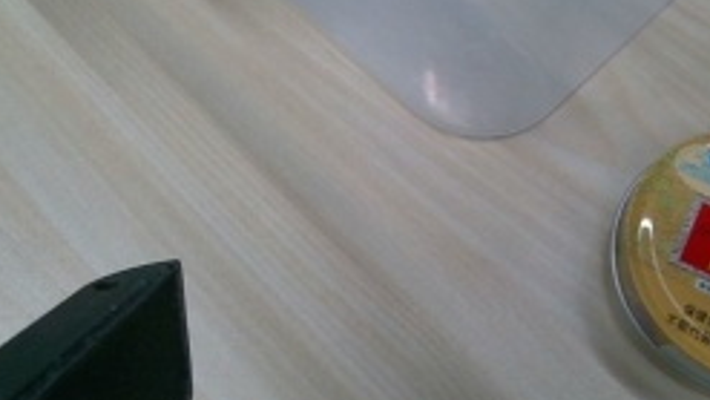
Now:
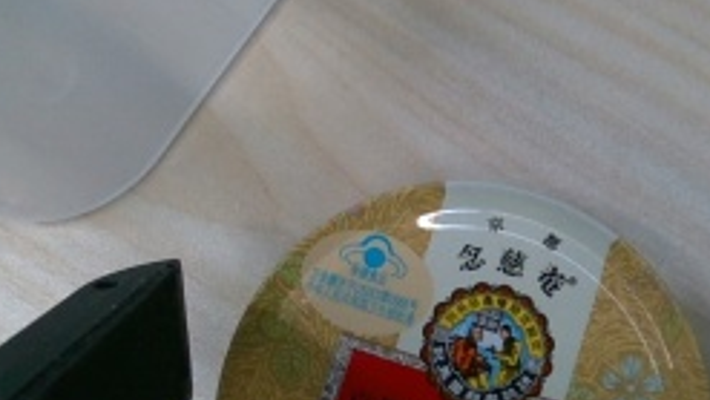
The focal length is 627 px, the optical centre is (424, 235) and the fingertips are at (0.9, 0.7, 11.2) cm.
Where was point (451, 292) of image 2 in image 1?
out of view
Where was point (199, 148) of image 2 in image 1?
[571, 114]
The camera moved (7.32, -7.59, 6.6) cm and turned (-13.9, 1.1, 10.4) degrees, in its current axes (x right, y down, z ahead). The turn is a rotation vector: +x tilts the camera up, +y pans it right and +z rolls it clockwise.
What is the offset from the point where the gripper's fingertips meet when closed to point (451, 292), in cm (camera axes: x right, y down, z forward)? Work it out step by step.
Same point in image 1: out of view, so can't triangulate
Estimated depth ≈ 8.9 cm
Right of the camera = (x − centre x) × depth ÷ focal length = (451 − 424) × 8.9 ÷ 627 = 0.4 cm
Down from the camera = (y − centre y) × depth ÷ focal length = (292 − 235) × 8.9 ÷ 627 = 0.8 cm
From the fingertips = (right, down, depth) − fingertips = (0.4, 0.8, 8.9) − (0.9, 0.7, 11.2) = (-0.5, 0.1, -2.3) cm
Between the fingers? yes
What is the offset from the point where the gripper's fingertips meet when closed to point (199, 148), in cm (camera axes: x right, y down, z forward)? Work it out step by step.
Same point in image 1: (571, 114)
Lens distortion: small
Corrected for the turn = (571, 114) rotated by (13.9, -1.1, -10.4) degrees = (530, -80)
Parallax in x = 530 − 199 = 331 px
Pixels from centre = 530 − 424 = 106 px
Depth = (focal length × move right − pixels from centre × move ahead) ÷ parallax = (627 × 7.32 − 106 × 6.6) ÷ 331 = (4589.64 − 699.6) ÷ 331 = 3890.04 ÷ 331 = 11.8 cm
Right of the camera = (x − centre x) × depth ÷ focal length = (199 − 424) × 11.8 ÷ 627 = -4.2 cm
Down from the camera = (y − centre y) × depth ÷ focal length = (148 − 235) × 11.8 ÷ 627 = -1.6 cm
From the fingertips = (right, down, depth) − fingertips = (-4.2, -1.6, 11.8) − (0.9, 0.7, 11.2) = (-5.1, -2.3, 0.6) cm
Between the fingers? no
